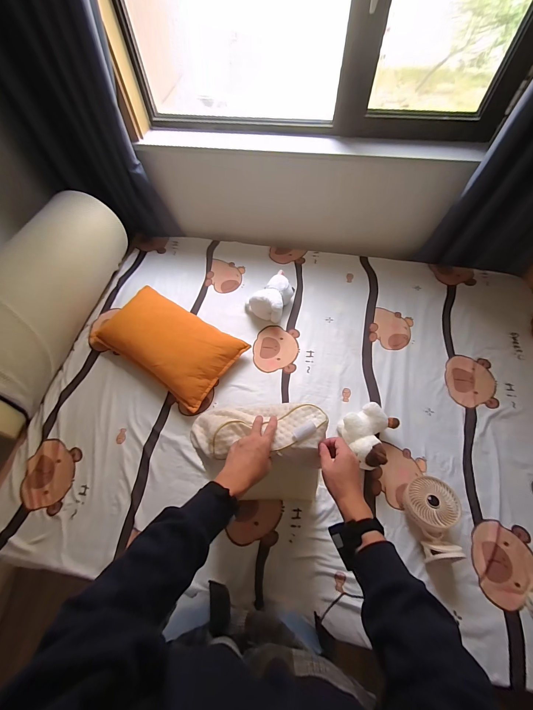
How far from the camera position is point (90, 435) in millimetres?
990

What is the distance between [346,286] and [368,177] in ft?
1.58

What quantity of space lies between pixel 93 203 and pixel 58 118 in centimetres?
28.1

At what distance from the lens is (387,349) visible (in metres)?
1.16

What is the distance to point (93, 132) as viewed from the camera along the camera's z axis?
103.4cm

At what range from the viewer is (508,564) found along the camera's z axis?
0.82m

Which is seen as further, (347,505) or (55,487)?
(55,487)

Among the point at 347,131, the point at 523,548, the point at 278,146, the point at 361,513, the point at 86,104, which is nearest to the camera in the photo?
the point at 361,513

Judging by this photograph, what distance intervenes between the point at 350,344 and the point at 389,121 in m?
0.84

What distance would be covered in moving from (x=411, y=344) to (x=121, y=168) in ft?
4.53

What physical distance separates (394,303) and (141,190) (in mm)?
1227

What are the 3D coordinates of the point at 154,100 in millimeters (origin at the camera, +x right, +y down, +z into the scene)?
(-462, -1056, 1187)

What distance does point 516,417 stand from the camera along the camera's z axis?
3.299 ft

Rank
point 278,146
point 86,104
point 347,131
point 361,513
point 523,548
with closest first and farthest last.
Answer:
point 361,513 → point 523,548 → point 86,104 → point 347,131 → point 278,146

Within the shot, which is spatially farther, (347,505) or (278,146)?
(278,146)

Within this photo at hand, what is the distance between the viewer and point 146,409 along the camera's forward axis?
1.04 metres

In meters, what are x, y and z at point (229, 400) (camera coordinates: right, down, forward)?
(-0.135, 0.168, 1.046)

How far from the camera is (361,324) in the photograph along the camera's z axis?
1210mm

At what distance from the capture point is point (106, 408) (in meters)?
1.04

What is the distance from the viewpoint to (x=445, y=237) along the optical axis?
46.66 inches

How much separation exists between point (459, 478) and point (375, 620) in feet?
2.48

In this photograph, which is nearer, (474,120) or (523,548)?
(523,548)

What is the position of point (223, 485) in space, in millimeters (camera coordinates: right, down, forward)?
(-71, 214, 469)
